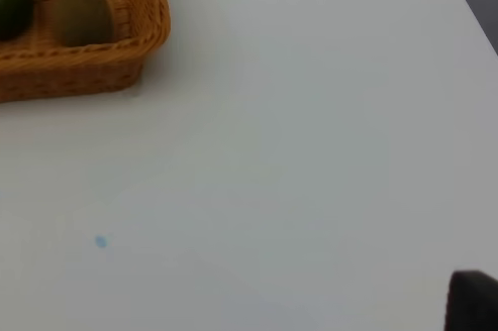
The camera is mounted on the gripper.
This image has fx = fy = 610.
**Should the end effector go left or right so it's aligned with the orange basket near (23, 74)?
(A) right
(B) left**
(B)

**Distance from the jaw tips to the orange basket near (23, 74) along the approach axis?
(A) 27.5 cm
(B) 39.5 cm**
(B)

